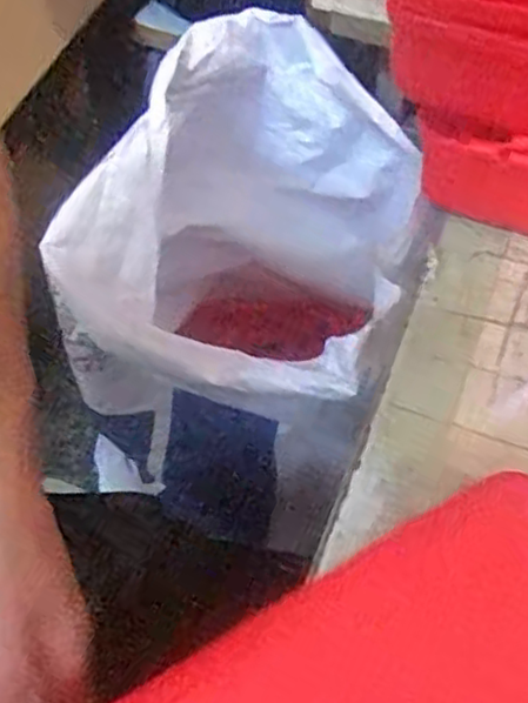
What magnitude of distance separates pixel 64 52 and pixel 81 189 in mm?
577

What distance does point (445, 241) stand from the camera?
0.56 meters

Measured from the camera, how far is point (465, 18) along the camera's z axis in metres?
0.45

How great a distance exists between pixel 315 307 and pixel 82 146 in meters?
0.43

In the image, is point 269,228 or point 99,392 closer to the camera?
point 99,392

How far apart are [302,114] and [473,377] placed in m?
0.40

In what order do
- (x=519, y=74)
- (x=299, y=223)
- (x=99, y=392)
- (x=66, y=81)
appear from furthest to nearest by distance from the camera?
1. (x=66, y=81)
2. (x=299, y=223)
3. (x=99, y=392)
4. (x=519, y=74)

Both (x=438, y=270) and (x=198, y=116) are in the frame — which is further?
(x=198, y=116)

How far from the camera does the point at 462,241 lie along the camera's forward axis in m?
0.55

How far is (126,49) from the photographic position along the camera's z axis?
45.36 inches

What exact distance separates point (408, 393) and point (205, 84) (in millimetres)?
395

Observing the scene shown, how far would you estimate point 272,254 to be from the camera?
869 mm

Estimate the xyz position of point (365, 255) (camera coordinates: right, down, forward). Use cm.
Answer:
(11.1, -10.5, 87.6)

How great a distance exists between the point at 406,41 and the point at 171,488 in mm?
415

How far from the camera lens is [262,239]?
0.86 metres

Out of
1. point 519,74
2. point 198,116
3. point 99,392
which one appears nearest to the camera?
point 519,74

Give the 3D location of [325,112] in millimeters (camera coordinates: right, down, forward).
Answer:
(59, -231, 777)

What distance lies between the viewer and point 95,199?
0.66m

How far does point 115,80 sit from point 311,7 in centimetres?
53.5

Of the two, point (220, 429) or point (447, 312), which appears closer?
point (447, 312)

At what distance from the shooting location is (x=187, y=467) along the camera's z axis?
70.0 cm

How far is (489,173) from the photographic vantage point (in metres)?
0.51

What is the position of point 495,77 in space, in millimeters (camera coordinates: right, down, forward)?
(133, -157, 458)
